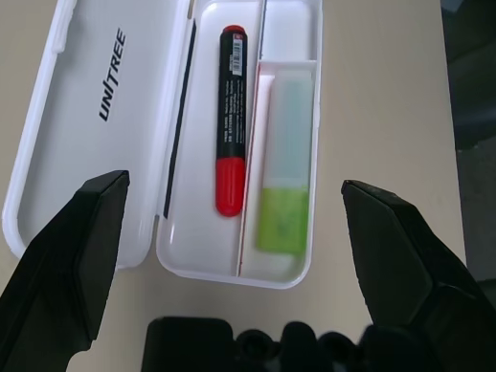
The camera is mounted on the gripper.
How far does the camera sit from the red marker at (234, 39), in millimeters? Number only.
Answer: 244
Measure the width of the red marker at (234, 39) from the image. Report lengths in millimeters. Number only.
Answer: 17
